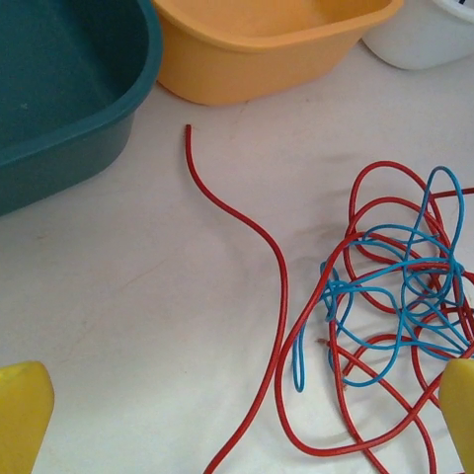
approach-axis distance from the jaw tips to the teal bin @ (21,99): 0.137 metres
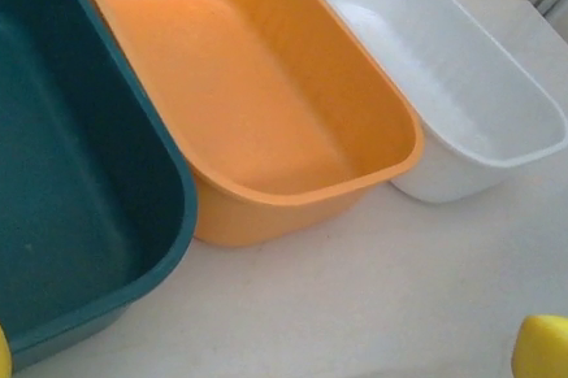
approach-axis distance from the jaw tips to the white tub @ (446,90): 0.374 metres
